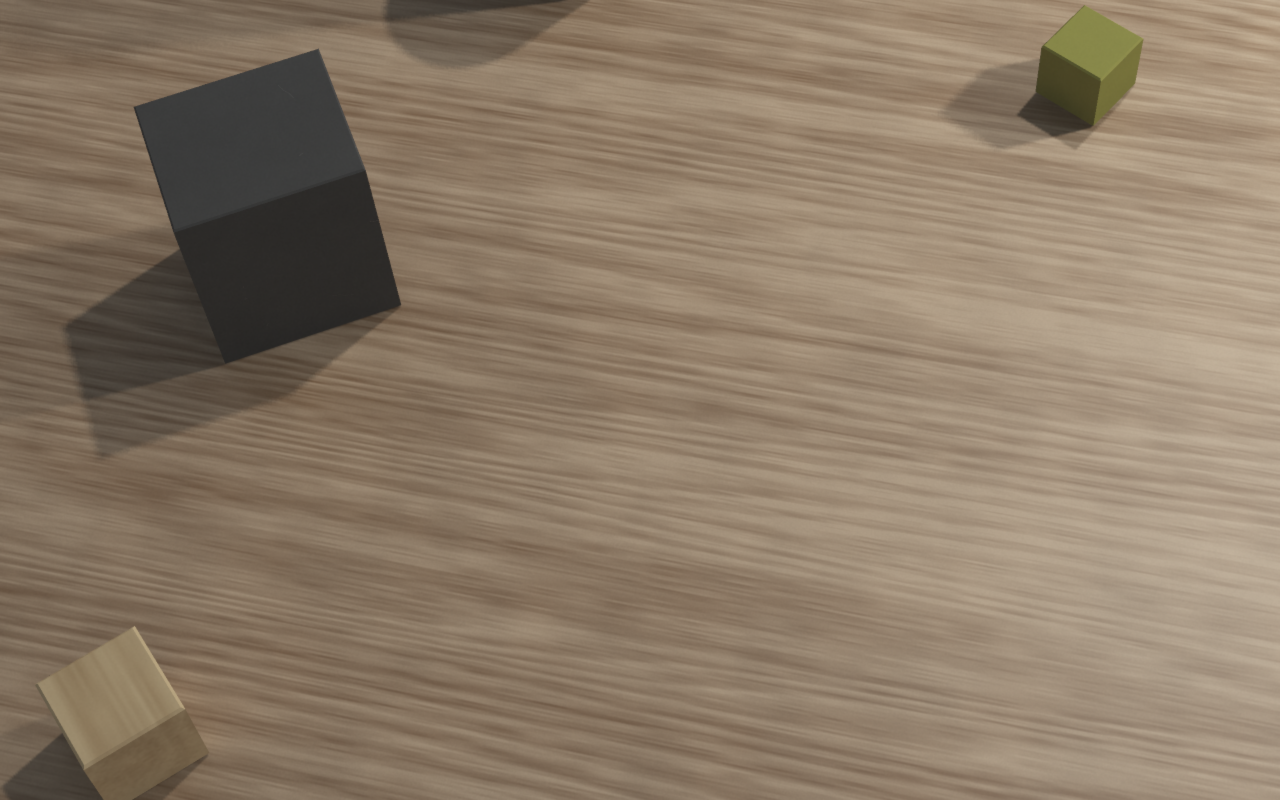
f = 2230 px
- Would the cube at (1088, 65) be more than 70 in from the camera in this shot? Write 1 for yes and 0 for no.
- 0
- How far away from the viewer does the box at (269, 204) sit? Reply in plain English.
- I'd say 35.6 in.
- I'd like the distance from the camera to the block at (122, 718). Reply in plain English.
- It's roughly 33.1 in from the lens.
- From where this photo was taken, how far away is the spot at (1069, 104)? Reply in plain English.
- The spot at (1069, 104) sits about 40.1 in away.
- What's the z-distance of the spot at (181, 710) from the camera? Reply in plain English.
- I'd estimate 33.2 in.
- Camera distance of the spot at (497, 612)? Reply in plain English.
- It's 35.6 in away.
